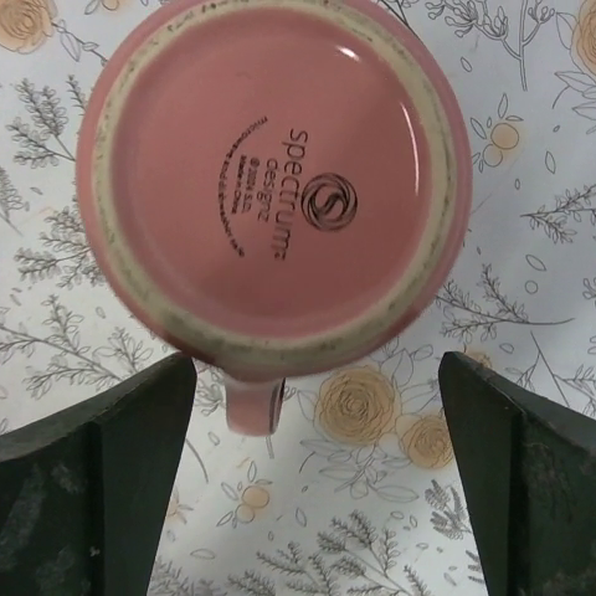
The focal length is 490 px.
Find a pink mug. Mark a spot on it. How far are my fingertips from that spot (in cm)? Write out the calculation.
Where the fingertips would meet: pixel (313, 366), depth ≈ 14.9 cm
Pink mug: pixel (273, 164), depth ≈ 10.1 cm
Ahead = object depth - fingertip depth = 10.1 - 14.9 = -4.8 cm
Right of the fingertips ≈ -0.8 cm
Down from the fingertips ≈ -4.8 cm
Total distance = √(ahead² + right² + down²) = √((-4.8)² + (-0.8)² + (-4.8)²) = 6.8 cm
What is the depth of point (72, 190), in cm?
20.9
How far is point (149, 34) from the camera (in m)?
0.10
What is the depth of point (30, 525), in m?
0.07
